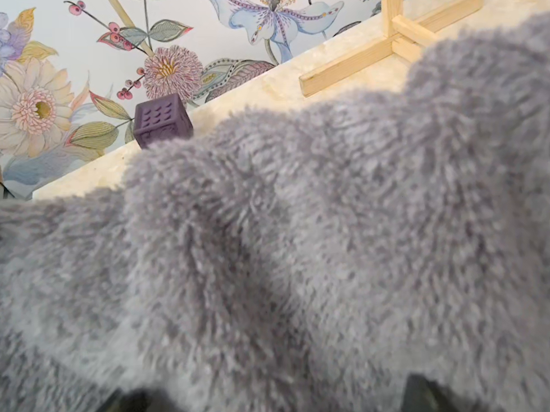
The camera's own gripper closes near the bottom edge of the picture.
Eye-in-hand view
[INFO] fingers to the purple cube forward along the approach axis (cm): 36
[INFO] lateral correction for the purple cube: left
